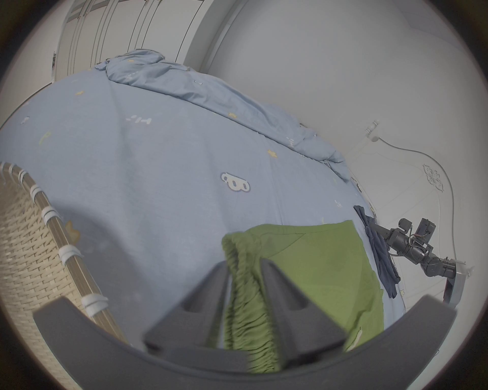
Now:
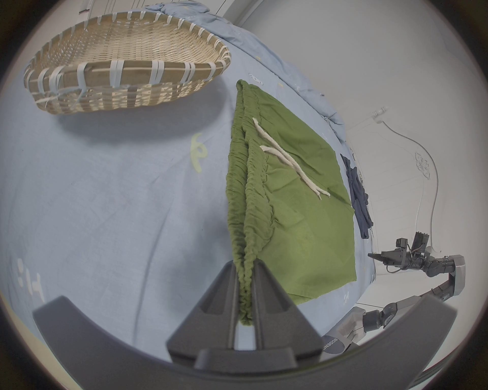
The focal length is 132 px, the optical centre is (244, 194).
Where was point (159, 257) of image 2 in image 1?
out of view
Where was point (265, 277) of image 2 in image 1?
on the gripper
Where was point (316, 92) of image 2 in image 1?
[310, 137]
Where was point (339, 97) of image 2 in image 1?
[324, 122]
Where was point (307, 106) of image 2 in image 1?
[307, 163]
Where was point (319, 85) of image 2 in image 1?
[302, 115]
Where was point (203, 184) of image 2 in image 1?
out of view
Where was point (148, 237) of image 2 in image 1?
out of view
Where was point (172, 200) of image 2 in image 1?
out of view
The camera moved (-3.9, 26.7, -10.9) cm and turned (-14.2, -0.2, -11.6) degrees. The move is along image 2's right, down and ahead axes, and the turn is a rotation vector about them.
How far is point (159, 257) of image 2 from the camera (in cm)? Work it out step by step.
Match in image 1: out of view, so can't triangulate
Depth ≈ 9.2 cm
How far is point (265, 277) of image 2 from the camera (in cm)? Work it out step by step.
Match in image 1: it moves with the camera, so can't triangulate
Depth ≈ 6.9 cm
